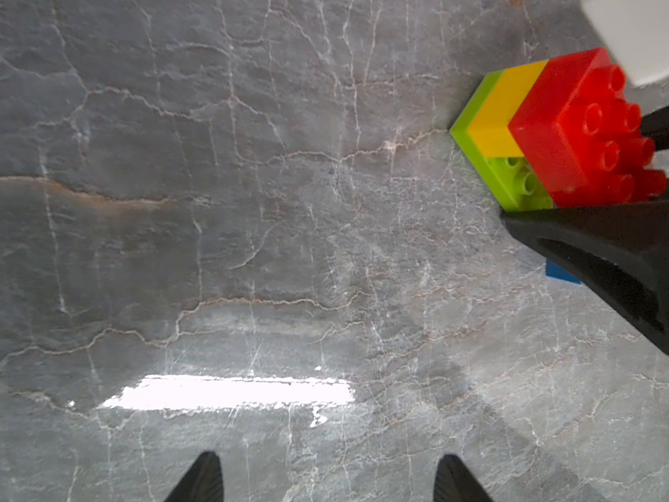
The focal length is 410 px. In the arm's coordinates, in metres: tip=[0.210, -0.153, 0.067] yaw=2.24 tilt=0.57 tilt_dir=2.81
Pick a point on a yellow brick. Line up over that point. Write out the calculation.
Yellow brick: pixel (503, 107)
Going straight down, the gripper lands at: (244, 372)
Gap right in the image ≈ 0.099 m
Gap up in the image ≈ 0.089 m
Image right, in the arm's axes = (cos(yaw), sin(yaw)) = (cos(2.24), sin(2.24)) = (-0.620, 0.784)
Image up, in the arm's axes = (-sin(yaw), cos(yaw)) = (-0.784, -0.620)
Move = gap right × image right + gap up × image up = 0.099 × (-0.620, 0.784) + 0.089 × (-0.784, -0.620) = (-0.131, 0.022) m
Goal = tip + move = (0.210, -0.153) + (-0.131, 0.022) = (0.079, -0.131) m
Distance to move = √((-0.131)² + 0.022²) = 0.133 m
Lined up to begin with (within 0.02 m)? 0.133 ≥ 0.02, so no
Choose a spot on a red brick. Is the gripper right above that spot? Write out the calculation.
Red brick: pixel (569, 127)
Going straight down, the gripper lands at: (244, 372)
Gap right in the image ≈ 0.105 m
Gap up in the image ≈ 0.080 m
Image right, in the arm's axes = (cos(yaw), sin(yaw)) = (cos(2.24), sin(2.24)) = (-0.620, 0.784)
Image up, in the arm's axes = (-sin(yaw), cos(yaw)) = (-0.784, -0.620)
Move = gap right × image right + gap up × image up = 0.105 × (-0.620, 0.784) + 0.080 × (-0.784, -0.620) = (-0.128, 0.033) m
Goal = tip + move = (0.210, -0.153) + (-0.128, 0.033) = (0.082, -0.120) m
Distance to move = √((-0.128)² + 0.033²) = 0.132 m
Lined up (within 0.02 m)? 0.132 ≥ 0.02, so no
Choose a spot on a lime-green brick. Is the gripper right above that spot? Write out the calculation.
Lime-green brick: pixel (512, 177)
Going straight down, the gripper lands at: (244, 372)
Gap right in the image ≈ 0.116 m
Gap up in the image ≈ 0.063 m
Image right, in the arm's axes = (cos(yaw), sin(yaw)) = (cos(2.24), sin(2.24)) = (-0.620, 0.784)
Image up, in the arm's axes = (-sin(yaw), cos(yaw)) = (-0.784, -0.620)
Move = gap right × image right + gap up × image up = 0.116 × (-0.620, 0.784) + 0.063 × (-0.784, -0.620) = (-0.121, 0.052) m
Goal = tip + move = (0.210, -0.153) + (-0.121, 0.052) = (0.089, -0.101) m
Distance to move = √((-0.121)² + 0.052²) = 0.132 m
Lined up (within 0.02 m)? 0.132 ≥ 0.02, so no
